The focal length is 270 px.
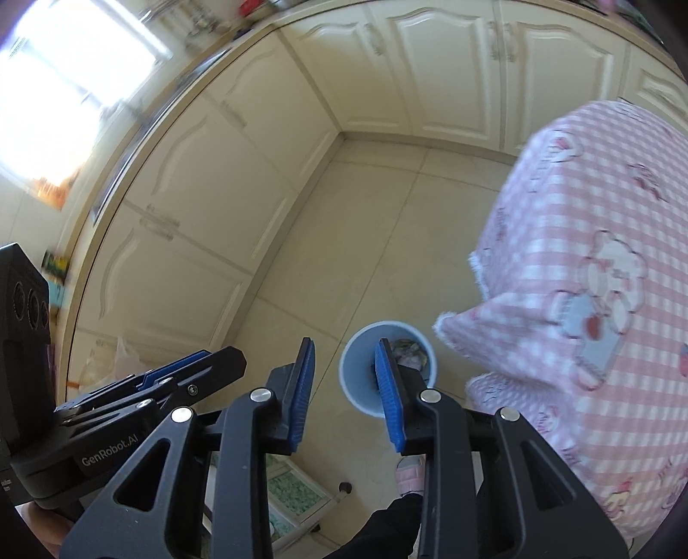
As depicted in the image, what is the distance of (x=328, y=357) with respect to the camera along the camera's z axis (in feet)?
3.130

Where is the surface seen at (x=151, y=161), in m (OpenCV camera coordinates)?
(-0.568, -0.348, 0.571)

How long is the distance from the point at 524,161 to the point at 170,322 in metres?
1.081

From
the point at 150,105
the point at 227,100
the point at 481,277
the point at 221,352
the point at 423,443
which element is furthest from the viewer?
the point at 150,105

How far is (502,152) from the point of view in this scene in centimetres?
84.7

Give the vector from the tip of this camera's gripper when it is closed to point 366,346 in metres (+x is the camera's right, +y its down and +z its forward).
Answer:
(0.064, 0.155, 0.610)

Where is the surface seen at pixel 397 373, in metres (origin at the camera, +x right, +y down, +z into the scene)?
(0.020, 0.035, 0.093)

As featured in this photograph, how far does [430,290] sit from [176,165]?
942mm

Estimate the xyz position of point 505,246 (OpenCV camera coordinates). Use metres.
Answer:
(0.222, -0.046, 0.314)

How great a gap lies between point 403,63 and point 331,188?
68.2 cm

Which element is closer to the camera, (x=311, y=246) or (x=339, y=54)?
(x=339, y=54)

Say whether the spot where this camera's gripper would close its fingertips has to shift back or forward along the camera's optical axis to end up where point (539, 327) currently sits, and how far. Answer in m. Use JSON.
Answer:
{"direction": "forward", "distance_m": 0.047}

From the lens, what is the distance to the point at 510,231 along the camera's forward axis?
294 millimetres

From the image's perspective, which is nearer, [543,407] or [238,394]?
[543,407]

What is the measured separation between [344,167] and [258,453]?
132.9 cm

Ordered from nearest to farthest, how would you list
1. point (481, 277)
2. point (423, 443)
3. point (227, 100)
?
point (423, 443)
point (481, 277)
point (227, 100)

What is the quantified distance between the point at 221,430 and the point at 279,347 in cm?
103.9

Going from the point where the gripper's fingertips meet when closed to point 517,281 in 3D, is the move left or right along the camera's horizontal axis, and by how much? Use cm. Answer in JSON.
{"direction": "right", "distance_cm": 15.1}

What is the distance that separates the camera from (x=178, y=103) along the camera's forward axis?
0.556 metres

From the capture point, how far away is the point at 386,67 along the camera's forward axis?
734mm

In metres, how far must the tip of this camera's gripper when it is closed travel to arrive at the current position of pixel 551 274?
0.173

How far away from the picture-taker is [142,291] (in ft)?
2.250

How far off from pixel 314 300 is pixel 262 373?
15.23 inches

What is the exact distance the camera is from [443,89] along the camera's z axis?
0.722 metres

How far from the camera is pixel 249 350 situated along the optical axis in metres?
1.102

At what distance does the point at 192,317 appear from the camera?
0.901m

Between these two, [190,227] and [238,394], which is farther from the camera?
[238,394]
